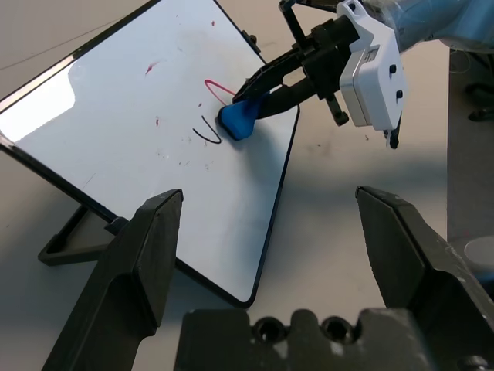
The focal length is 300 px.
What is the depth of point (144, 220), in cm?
9.6
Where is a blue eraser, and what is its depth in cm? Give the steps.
Position in the image: (238, 120)
Edge pixels: (241, 101), (251, 133)
Span in pixels = sqrt((251 - 241)**2 + (133 - 101)**2) = 34 px
True span ~ 3.0 cm
Depth = focal length * true span / span in pixels = 300 * 3.0 / 34 = 26.5 cm
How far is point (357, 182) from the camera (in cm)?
33.5
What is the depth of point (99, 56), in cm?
20.1
